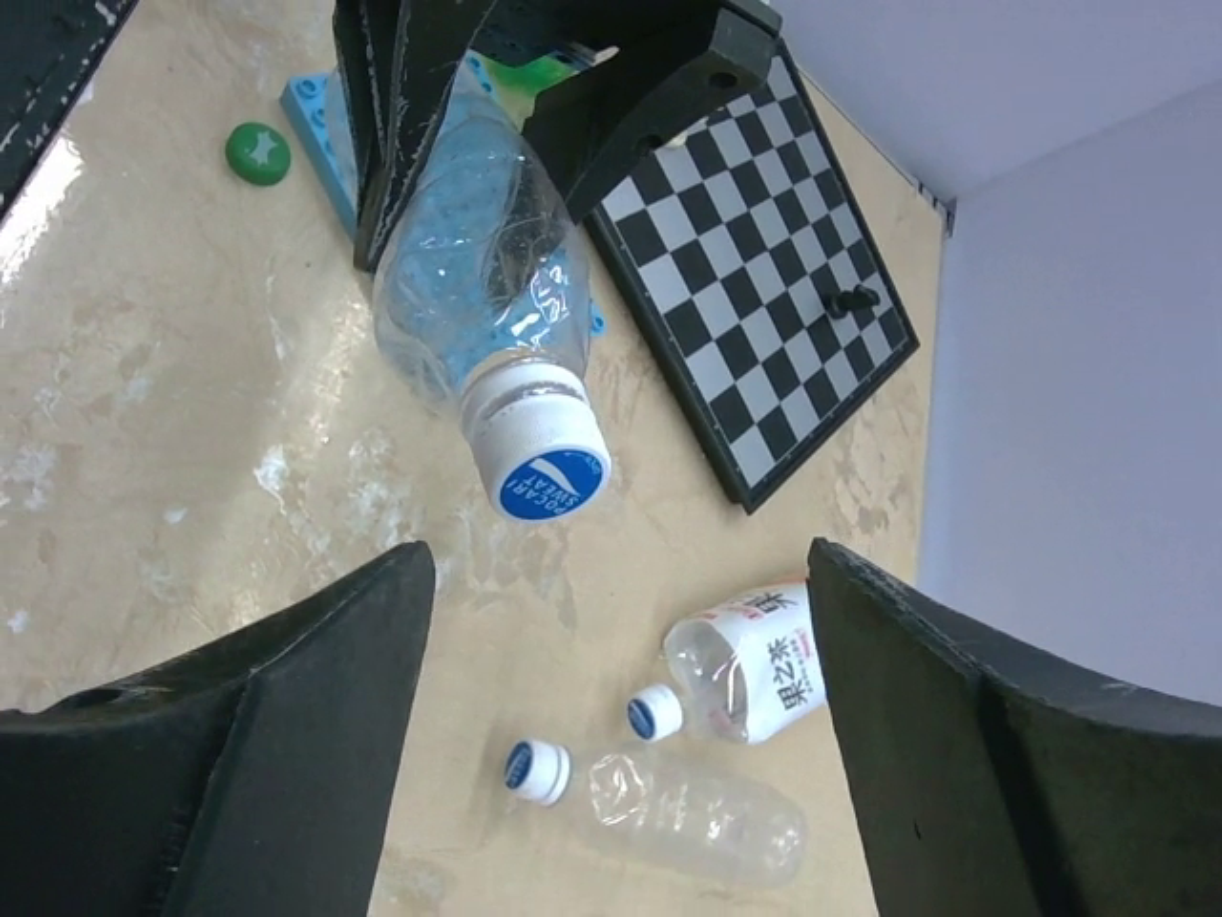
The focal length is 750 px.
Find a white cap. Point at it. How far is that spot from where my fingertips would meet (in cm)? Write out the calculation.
Where the fingertips would meet: pixel (619, 560), depth ≈ 14.9 cm
White cap: pixel (537, 765), depth ≈ 38.7 cm
Forward = object depth − fingertip depth = 38.7 − 14.9 = 23.8 cm
Right of the fingertips ≈ -4.4 cm
Down from the fingertips ≈ 13.5 cm
Total distance = √(forward² + right² + down²) = √(23.8² + (-4.4)² + 13.5²) = 27.7 cm
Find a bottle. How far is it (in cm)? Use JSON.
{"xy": [642, 803], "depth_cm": 40.9}
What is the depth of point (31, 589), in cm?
30.7
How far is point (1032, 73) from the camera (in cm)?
73.1
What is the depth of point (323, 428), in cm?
39.0
